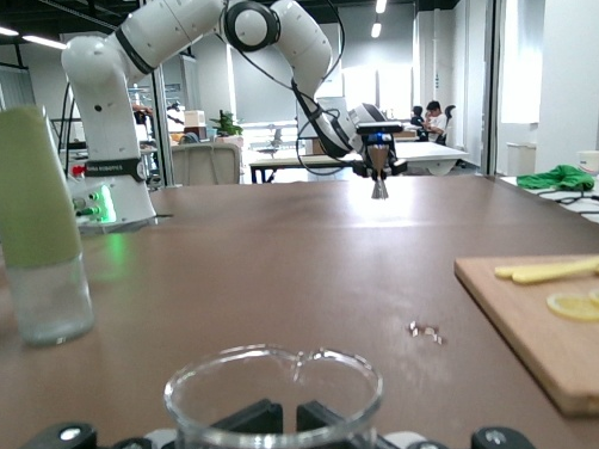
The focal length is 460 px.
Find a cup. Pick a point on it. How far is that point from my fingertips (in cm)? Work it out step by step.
Where the fingertips would meet: pixel (296, 406), depth ≈ 16.4 cm
Cup: pixel (277, 438), depth ≈ 10.8 cm
Forward = object depth - fingertip depth = 10.8 - 16.4 = -5.6 cm
Right of the fingertips ≈ -0.1 cm
Down from the fingertips ≈ -1.3 cm
Straight-line distance = √(forward² + right² + down²) = √((-5.6)² + (-0.1)² + (-1.3)²) = 5.7 cm
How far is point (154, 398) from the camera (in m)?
0.367
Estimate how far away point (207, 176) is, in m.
2.637
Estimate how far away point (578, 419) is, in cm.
31.7
